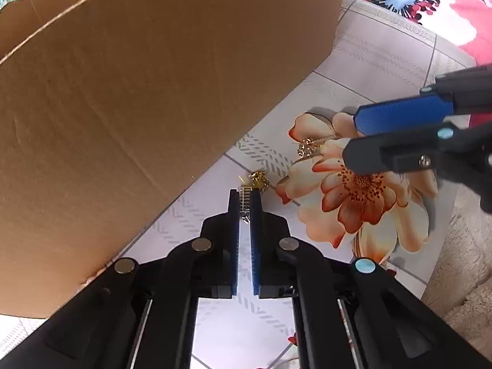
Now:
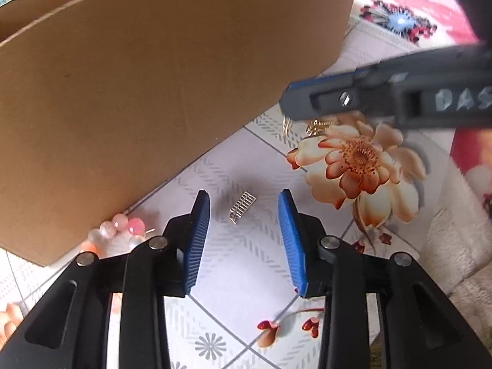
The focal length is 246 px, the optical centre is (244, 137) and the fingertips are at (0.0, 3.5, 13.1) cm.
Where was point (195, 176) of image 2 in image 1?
[175, 221]
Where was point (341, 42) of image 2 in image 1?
[335, 29]
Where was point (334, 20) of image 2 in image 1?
[326, 6]
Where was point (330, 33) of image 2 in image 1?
[323, 21]
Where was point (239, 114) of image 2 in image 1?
[220, 139]
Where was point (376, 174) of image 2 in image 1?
[381, 198]
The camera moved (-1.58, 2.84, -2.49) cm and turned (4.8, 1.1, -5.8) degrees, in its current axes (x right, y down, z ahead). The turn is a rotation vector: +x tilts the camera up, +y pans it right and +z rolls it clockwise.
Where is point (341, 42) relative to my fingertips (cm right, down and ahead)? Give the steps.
Same point in image 1: (335, 29)
Lens distortion: too large to triangulate
Depth ≈ 20.4 cm
Right of the camera ≈ 9.0 cm
Down from the camera ≈ -8.8 cm
From the fingertips = (right, down, depth) − fingertips = (9.0, -8.8, 20.4) − (0.0, 3.5, 13.1) = (9.0, -12.3, 7.3) cm
If I closed now, would that point be between the fingertips? no
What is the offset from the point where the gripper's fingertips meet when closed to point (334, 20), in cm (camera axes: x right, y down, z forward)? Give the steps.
Same point in image 1: (326, 6)
Lens distortion: too large to triangulate
Depth ≈ 16.6 cm
Right of the camera ≈ 6.9 cm
Down from the camera ≈ -9.0 cm
From the fingertips = (right, down, depth) − fingertips = (6.9, -9.0, 16.6) − (0.0, 3.5, 13.1) = (6.9, -12.5, 3.5) cm
If I closed now, would that point be between the fingertips? no
